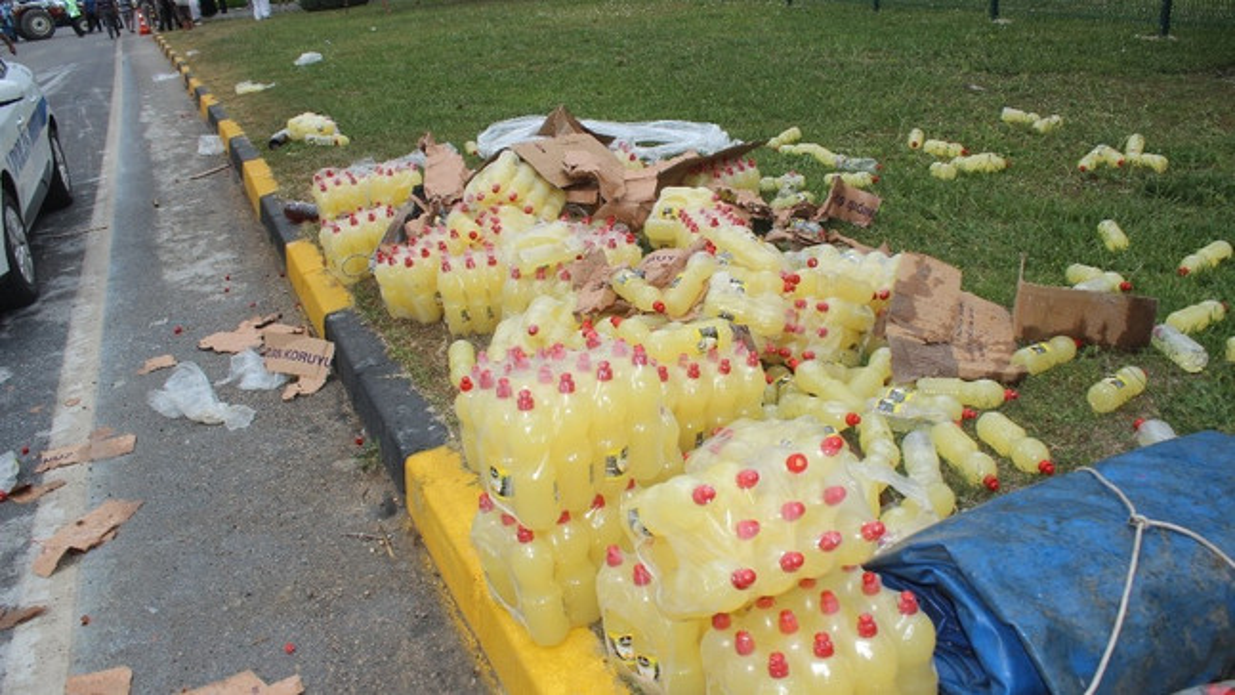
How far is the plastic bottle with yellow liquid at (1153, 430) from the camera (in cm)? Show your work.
Opposite edges: (1135, 440), (1174, 429)
True size ≈ 14.4 cm
Apparent size = √((1174 − 1135)² + (440 − 429)²) = 41 px
Focal length ≈ 940 px
Depth = focal length × true size ÷ apparent size = 940 × 14.4 ÷ 41 = 330.1 cm
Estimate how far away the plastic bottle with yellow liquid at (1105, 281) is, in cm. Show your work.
Opposite edges: (1072, 284), (1131, 286)
True size ≈ 27.7 cm
Apparent size = √((1131 − 1072)² + (286 − 284)²) = 59 px
Depth = focal length × true size ÷ apparent size = 940 × 27.7 ÷ 59 = 441.3 cm
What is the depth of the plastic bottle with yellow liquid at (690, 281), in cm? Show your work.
Opposite edges: (714, 257), (665, 315)
True size ≈ 33.1 cm
Apparent size = √((714 − 665)² + (315 − 257)²) = 76 px
Depth = focal length × true size ÷ apparent size = 940 × 33.1 ÷ 76 = 409.4 cm
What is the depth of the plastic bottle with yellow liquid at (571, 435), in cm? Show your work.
Opposite edges: (566, 372), (578, 515)
True size ≈ 40.4 cm
Apparent size = √((578 − 566)² + (515 − 372)²) = 144 px
Depth = focal length × true size ÷ apparent size = 940 × 40.4 ÷ 144 = 263.7 cm
